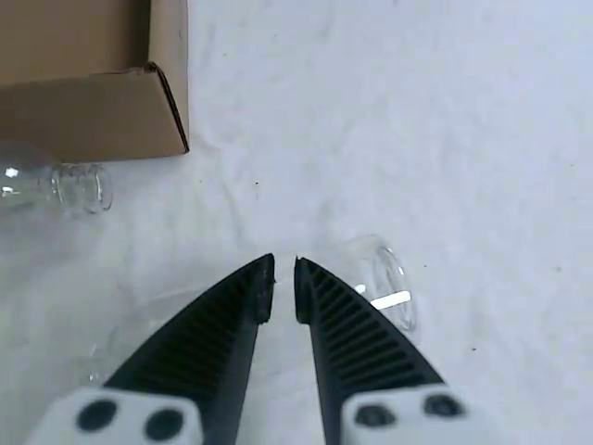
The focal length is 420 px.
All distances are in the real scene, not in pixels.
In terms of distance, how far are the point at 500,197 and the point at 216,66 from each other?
164 millimetres

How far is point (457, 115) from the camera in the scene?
22.6 centimetres

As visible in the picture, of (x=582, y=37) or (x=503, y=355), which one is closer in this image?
(x=503, y=355)

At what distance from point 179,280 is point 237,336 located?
88mm

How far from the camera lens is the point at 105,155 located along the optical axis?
7.96 inches

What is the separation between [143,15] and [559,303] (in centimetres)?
25.7

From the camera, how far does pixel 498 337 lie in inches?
7.18

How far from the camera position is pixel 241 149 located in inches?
8.32

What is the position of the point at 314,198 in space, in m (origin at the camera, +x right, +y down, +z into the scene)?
(0.011, -0.009, 0.202)

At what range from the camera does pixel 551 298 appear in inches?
7.55

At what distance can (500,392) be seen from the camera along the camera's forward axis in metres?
0.174

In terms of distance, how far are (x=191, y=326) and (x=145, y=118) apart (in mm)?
107

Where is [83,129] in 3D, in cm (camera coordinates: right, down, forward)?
(-8.9, -3.8, 18.2)

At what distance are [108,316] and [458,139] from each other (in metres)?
0.188

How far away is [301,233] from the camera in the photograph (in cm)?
19.6

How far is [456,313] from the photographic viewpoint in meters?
0.186

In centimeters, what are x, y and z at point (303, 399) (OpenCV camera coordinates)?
(0.5, 7.4, 17.1)

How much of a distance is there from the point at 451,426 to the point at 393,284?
0.118 m

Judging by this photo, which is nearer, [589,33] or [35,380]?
[35,380]

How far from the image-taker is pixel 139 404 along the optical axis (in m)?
0.075
